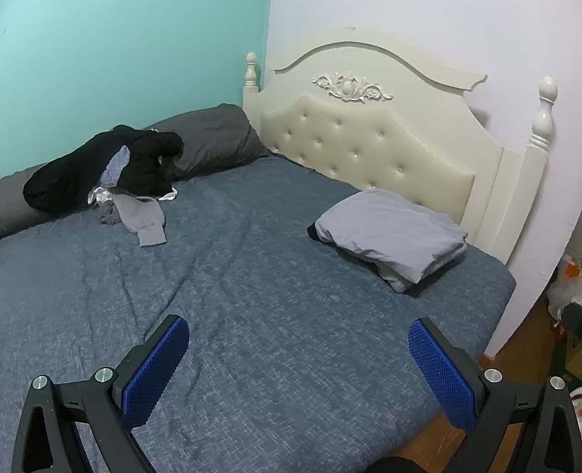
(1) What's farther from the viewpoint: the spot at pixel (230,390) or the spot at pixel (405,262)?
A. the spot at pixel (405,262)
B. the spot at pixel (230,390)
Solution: A. the spot at pixel (405,262)
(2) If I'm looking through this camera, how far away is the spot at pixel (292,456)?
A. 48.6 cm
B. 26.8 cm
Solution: B. 26.8 cm
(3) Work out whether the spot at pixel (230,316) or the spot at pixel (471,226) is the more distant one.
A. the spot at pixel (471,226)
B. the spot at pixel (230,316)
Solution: A. the spot at pixel (471,226)
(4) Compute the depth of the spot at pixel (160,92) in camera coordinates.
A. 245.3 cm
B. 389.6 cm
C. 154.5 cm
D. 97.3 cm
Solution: D. 97.3 cm
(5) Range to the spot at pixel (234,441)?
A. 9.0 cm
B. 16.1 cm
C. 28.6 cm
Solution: C. 28.6 cm
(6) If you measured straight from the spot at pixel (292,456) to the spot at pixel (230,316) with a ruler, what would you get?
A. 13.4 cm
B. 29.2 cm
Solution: B. 29.2 cm
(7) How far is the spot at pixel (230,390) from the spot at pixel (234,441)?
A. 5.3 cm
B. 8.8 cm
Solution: B. 8.8 cm
